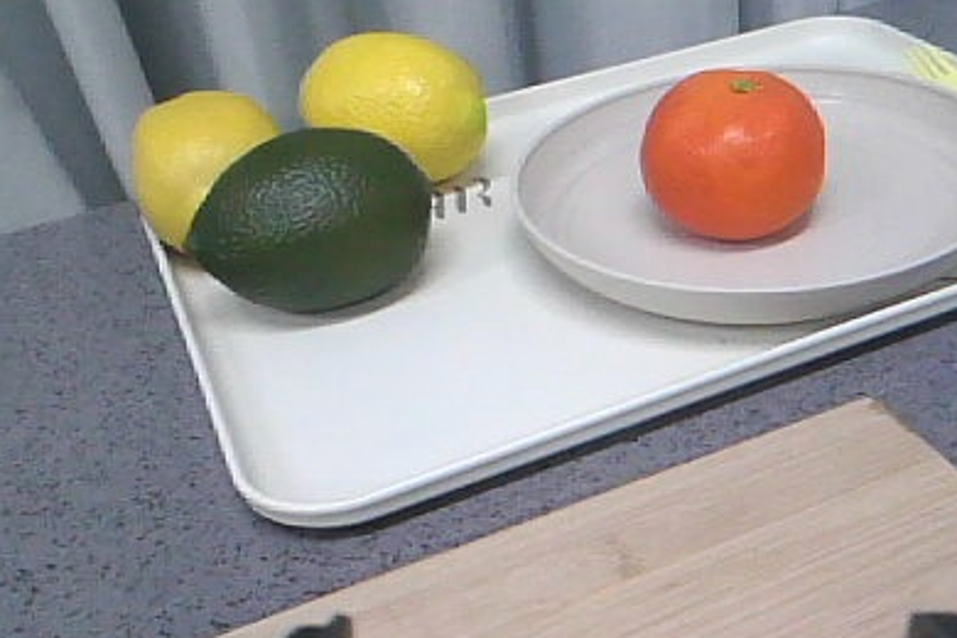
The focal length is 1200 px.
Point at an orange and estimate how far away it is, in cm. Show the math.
Pixel: (732, 155)
Endpoints: (641, 154), (823, 154)
Size in the image = 823 - 641 = 182 px
Actual size ~ 6.8 cm
Distance = focal length * actual size / size in the image = 1200 * 6.8 / 182 = 44.8 cm
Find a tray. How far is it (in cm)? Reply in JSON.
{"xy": [361, 413], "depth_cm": 40.5}
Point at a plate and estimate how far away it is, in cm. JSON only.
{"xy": [923, 185], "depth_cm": 50.7}
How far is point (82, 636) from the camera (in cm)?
33.5
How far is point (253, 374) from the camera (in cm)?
43.0
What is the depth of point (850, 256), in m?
0.459
